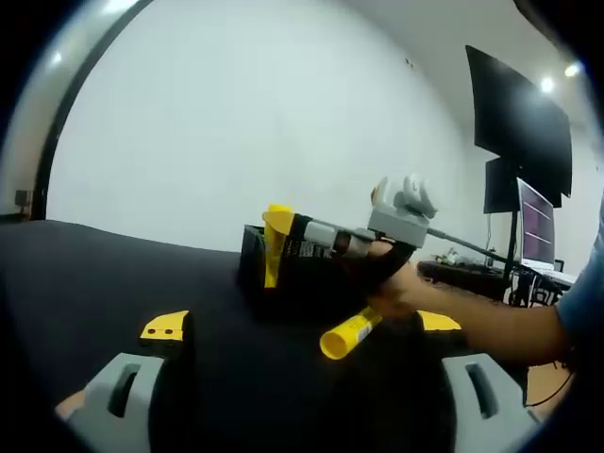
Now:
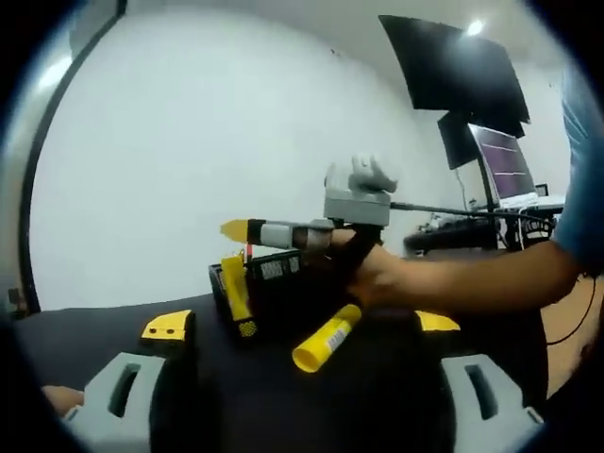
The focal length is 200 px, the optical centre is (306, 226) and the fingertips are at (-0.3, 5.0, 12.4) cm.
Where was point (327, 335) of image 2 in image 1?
[359, 327]
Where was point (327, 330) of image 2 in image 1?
[359, 322]
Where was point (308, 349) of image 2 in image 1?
[340, 336]
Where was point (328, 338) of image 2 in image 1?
[359, 330]
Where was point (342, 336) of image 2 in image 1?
[366, 332]
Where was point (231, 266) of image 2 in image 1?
[274, 232]
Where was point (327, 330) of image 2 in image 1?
[360, 323]
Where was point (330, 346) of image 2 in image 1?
[358, 338]
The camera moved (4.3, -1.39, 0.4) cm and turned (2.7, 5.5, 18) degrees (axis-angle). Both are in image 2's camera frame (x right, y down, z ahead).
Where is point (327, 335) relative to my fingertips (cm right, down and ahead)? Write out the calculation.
Match in image 1: (359, 327)
Lens distortion: too large to triangulate
Depth by eye ≈ 17.3 cm
Right of the camera ≈ 2.1 cm
Down from the camera ≈ 10.5 cm
From the fingertips = (right, down, depth) − fingertips = (2.1, 10.5, 17.3) − (-0.3, 5.0, 12.4) = (2.4, 5.5, 4.9) cm
Between the fingers? no
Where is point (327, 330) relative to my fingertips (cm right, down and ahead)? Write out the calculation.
Match in image 1: (359, 322)
Lens distortion: too large to triangulate
Depth by eye ≈ 18.1 cm
Right of the camera ≈ 2.1 cm
Down from the camera ≈ 10.5 cm
From the fingertips = (right, down, depth) − fingertips = (2.1, 10.5, 18.1) − (-0.3, 5.0, 12.4) = (2.4, 5.5, 5.7) cm
Between the fingers? no
